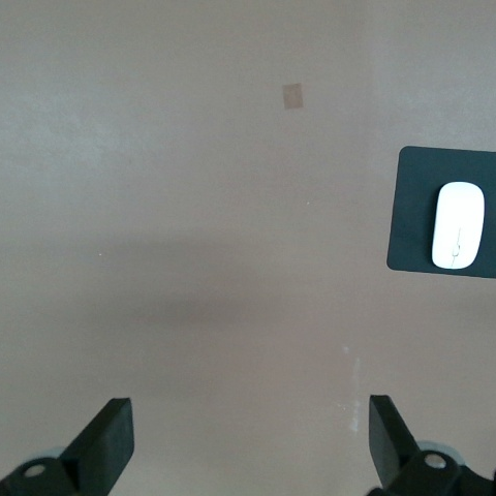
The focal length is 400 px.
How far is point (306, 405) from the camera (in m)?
0.586
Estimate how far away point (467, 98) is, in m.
0.490
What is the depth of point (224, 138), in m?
0.525
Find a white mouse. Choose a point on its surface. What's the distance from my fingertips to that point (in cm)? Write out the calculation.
Where the fingertips would meet: pixel (252, 403), depth: about 16.4 cm
White mouse: pixel (459, 212), depth: about 49.6 cm
Ahead = object depth - fingertip depth = 49.6 - 16.4 = 33.2 cm
Right of the fingertips: about 23.6 cm
Down from the fingertips: about -11.2 cm
Distance = sqrt(ahead^2 + right^2 + down^2) = sqrt(33.2^2 + 23.6^2 + (-11.2)^2) = 42.2 cm
